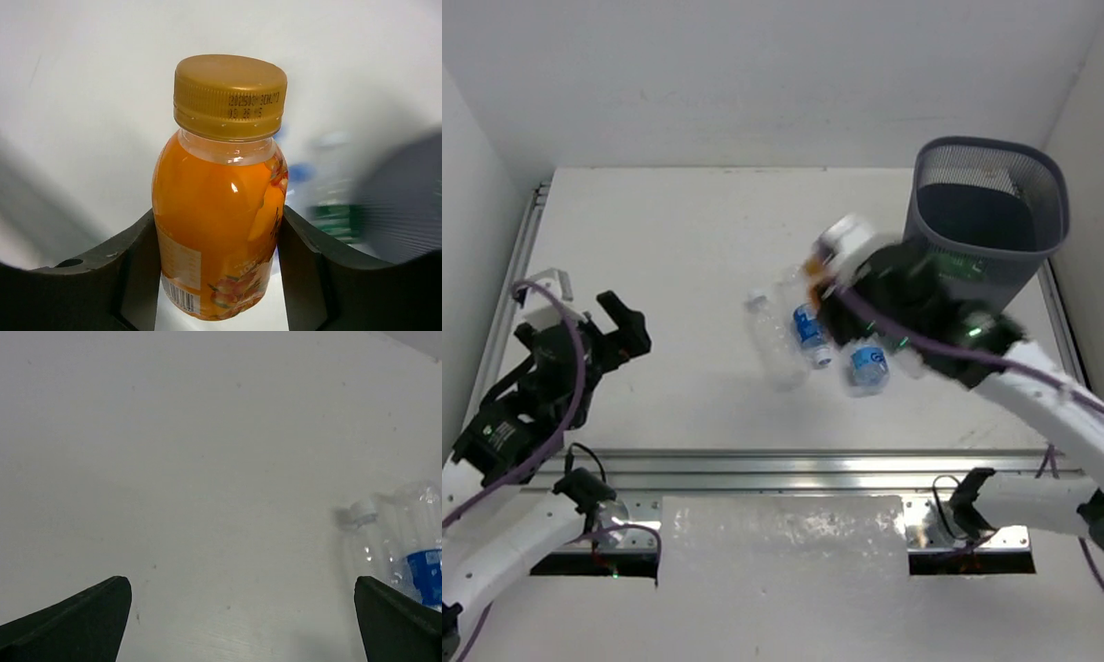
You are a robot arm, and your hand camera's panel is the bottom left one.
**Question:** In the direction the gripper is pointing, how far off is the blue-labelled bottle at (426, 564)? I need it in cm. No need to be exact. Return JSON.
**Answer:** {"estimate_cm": 19}

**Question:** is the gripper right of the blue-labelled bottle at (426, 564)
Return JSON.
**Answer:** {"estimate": false}

